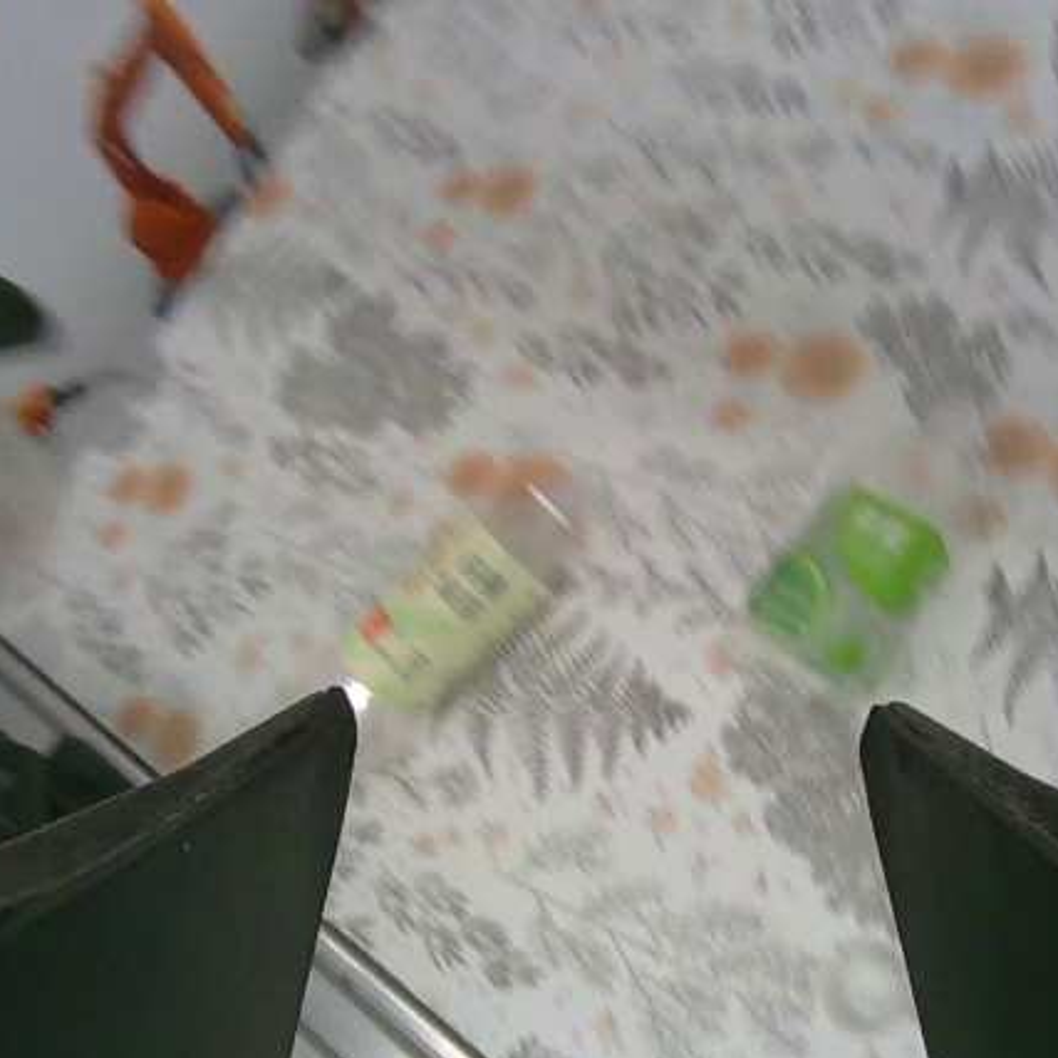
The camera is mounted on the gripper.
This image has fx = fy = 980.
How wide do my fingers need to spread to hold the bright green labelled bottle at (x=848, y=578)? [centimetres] 5.9 centimetres
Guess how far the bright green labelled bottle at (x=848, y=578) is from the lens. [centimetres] 40.6 centimetres
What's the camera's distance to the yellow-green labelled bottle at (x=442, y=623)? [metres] 0.483 metres
